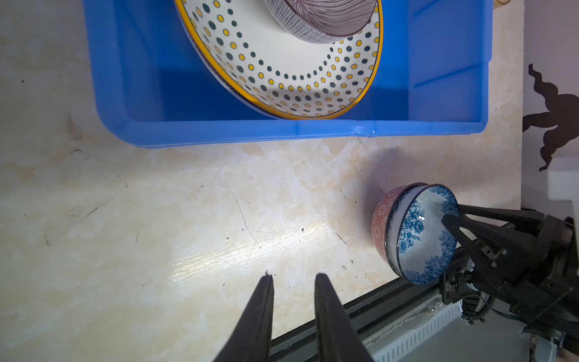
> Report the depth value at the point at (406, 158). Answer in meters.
0.330 meters
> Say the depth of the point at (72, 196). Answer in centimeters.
17.2 centimeters
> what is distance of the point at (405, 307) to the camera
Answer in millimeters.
356 millimeters
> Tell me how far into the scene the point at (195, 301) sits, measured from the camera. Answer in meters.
0.219 meters
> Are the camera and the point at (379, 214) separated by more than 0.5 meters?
nope
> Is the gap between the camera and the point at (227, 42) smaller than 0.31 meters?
yep
